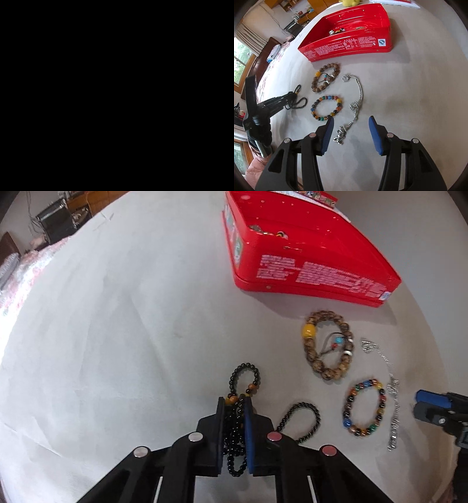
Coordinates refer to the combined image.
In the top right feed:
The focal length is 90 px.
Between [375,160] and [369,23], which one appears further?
[369,23]

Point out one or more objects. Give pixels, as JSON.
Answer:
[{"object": "silver chain", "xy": [361, 94]}]

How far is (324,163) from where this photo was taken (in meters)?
0.140

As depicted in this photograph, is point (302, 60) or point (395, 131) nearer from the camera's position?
point (395, 131)

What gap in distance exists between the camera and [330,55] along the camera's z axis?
0.219 metres

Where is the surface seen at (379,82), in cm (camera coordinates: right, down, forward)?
(5.2, -2.6, 16.1)

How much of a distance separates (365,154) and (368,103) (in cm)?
8.9

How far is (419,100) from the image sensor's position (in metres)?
0.125

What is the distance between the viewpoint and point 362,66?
185mm

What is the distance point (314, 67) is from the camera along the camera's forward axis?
0.786 ft

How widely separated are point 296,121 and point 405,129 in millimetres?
247

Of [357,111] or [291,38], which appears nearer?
[357,111]

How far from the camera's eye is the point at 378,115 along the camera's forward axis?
0.469ft

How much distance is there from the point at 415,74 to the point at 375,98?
0.098 meters

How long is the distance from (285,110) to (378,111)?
0.270 meters

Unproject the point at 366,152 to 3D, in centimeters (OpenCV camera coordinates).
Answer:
(2.5, 9.3, 12.8)

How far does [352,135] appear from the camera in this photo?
0.145 m

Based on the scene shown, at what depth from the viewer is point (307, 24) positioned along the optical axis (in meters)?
0.515
